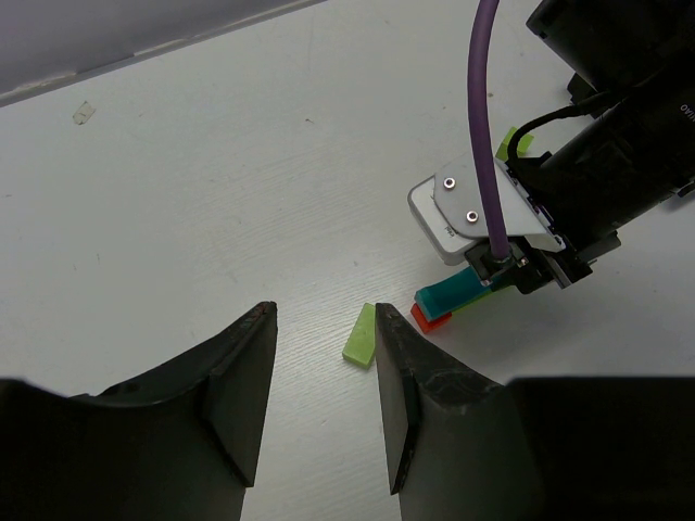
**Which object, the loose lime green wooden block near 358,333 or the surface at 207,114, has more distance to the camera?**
the surface at 207,114

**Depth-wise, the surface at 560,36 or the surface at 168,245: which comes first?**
the surface at 560,36

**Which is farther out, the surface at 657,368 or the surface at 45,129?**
the surface at 45,129

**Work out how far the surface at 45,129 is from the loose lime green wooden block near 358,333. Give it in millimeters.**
roughly 436 mm

